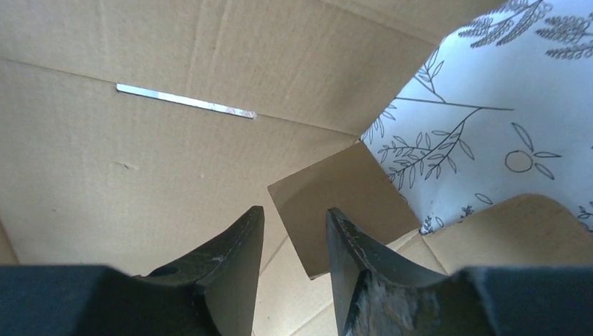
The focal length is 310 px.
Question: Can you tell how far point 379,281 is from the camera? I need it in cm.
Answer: 6.3

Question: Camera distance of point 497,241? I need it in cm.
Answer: 11.9

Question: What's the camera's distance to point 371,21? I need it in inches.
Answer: 4.9

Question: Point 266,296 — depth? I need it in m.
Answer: 0.300

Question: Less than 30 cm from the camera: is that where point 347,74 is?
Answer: Yes

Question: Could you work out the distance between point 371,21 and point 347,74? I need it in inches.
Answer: 1.0

